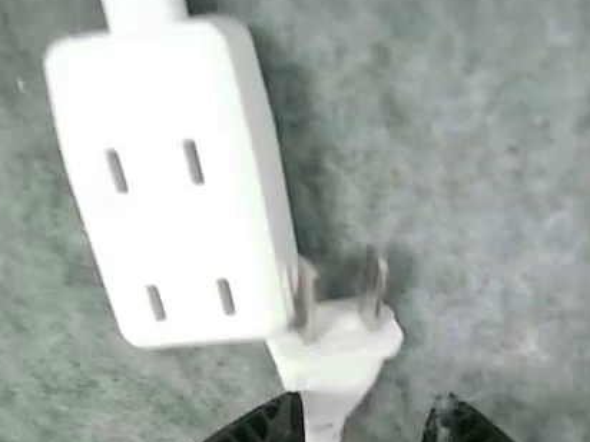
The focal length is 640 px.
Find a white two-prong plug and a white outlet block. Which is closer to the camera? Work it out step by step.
White two-prong plug: pixel (340, 351), depth ~ 12.0 cm
White outlet block: pixel (163, 180), depth ~ 9.7 cm
Compare the depths: 9.7 < 12.0
Closer: white outlet block
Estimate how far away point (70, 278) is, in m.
0.131
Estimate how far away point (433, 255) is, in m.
0.121
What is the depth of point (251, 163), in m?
0.096
